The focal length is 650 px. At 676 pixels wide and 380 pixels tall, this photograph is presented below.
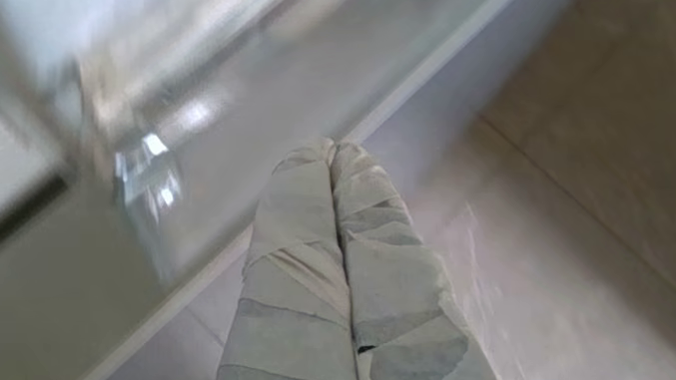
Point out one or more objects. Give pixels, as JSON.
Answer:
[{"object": "blurred drawer", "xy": [192, 22]}]

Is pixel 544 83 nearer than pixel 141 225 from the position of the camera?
No

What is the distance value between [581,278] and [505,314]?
15.1 centimetres

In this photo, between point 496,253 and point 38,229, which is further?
point 496,253

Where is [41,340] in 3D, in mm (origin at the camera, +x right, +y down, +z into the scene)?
(-111, 56, 234)

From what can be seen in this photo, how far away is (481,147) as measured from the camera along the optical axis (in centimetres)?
119.7

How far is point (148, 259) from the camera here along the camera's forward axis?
25.2 cm

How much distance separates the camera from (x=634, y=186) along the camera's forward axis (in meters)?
1.216

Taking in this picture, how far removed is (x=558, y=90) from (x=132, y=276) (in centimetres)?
115.0

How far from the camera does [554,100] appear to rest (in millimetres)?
1258

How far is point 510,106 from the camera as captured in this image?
48.55 inches

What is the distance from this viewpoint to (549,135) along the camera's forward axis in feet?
4.027

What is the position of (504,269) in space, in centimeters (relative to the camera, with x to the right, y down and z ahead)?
(27.4, 13.3, 112.0)

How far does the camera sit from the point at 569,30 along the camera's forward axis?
51.69 inches

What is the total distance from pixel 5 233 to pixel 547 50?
3.942 feet

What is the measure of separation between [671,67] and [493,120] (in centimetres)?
39.0

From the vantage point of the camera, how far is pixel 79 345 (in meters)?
0.236
